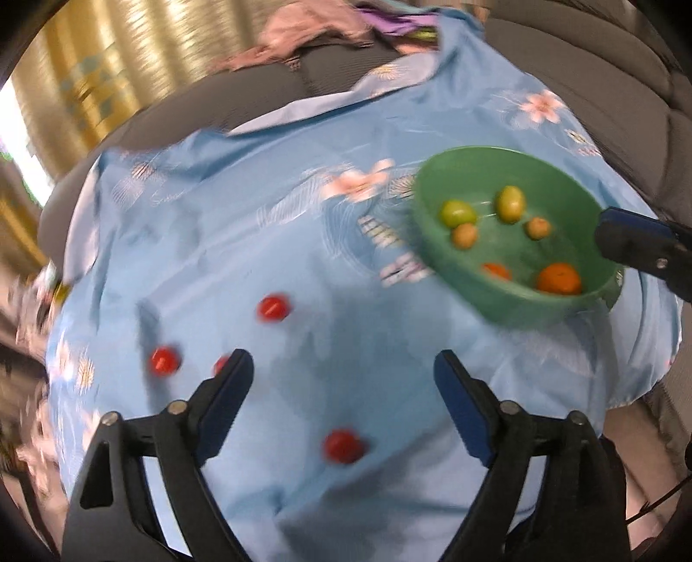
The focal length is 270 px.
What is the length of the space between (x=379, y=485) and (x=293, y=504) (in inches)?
2.36

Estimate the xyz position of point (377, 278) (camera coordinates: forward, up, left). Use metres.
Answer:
(0.237, 0.004, -0.028)

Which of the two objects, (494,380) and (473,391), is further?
(494,380)

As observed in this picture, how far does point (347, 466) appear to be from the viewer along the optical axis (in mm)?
146

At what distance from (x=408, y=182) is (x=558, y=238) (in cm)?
20.7

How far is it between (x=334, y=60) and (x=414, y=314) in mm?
606

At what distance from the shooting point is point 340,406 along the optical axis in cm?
19.0

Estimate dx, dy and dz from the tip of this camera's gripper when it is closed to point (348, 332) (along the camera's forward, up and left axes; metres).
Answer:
(0.095, -0.008, -0.002)

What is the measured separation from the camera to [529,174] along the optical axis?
0.770ft

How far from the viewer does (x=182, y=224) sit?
32.7cm

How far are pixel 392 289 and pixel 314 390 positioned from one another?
0.105 metres

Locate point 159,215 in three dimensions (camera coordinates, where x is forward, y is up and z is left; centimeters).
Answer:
(39.8, 12.8, 35.5)

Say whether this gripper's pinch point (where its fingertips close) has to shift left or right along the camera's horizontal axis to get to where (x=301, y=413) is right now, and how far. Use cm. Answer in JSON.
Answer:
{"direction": "left", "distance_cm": 3.6}

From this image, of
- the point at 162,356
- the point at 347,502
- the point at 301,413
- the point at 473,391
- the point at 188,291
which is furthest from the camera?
the point at 188,291

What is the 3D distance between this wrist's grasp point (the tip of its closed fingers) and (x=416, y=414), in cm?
7.7

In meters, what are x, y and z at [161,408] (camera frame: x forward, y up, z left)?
(0.184, -0.119, 0.175)

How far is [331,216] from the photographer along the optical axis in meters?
0.286

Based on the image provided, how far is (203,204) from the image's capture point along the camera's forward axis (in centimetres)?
38.5

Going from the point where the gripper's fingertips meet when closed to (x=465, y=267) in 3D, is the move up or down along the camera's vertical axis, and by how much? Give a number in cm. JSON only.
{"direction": "up", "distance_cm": 4.4}

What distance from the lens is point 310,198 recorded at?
0.308 metres

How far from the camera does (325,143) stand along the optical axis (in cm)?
42.7

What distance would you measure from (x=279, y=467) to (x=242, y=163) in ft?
1.655

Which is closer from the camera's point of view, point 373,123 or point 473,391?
point 473,391

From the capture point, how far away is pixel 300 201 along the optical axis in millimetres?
307

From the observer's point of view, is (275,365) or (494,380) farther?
(275,365)

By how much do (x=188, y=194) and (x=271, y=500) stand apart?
51.0 centimetres

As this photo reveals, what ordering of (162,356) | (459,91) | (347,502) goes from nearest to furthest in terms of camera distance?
(347,502) → (162,356) → (459,91)
